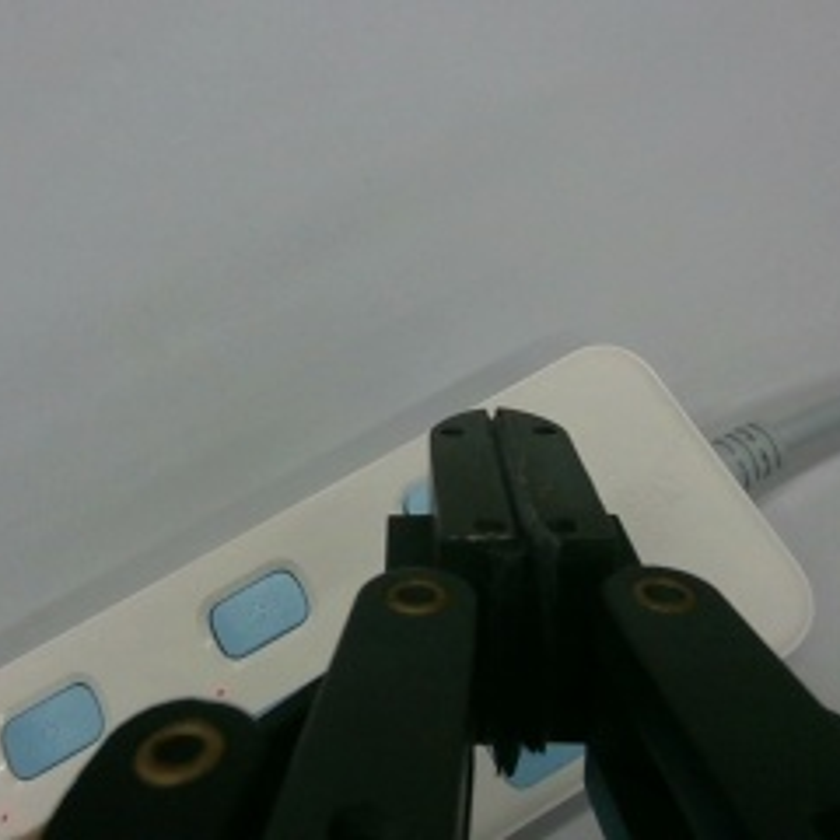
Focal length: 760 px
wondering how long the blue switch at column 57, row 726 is At its longest, the blue switch at column 57, row 726 measures roughly 0.7 inches.
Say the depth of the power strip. From the lens, the power strip is about 5.6 inches away.
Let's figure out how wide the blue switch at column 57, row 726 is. The blue switch at column 57, row 726 measures 0.5 inches across.
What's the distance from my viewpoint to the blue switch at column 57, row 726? The blue switch at column 57, row 726 has a depth from the camera of 5.4 inches.
